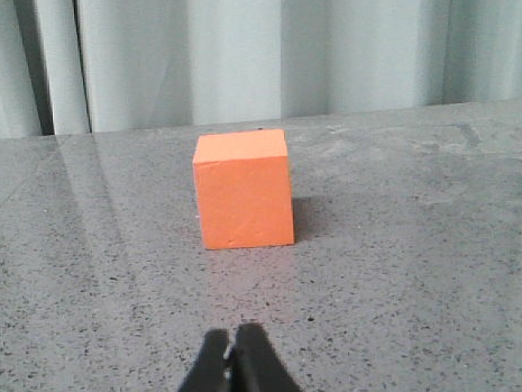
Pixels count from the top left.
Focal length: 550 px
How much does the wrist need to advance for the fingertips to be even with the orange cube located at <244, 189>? 23.0cm
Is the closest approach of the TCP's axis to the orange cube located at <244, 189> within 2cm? no
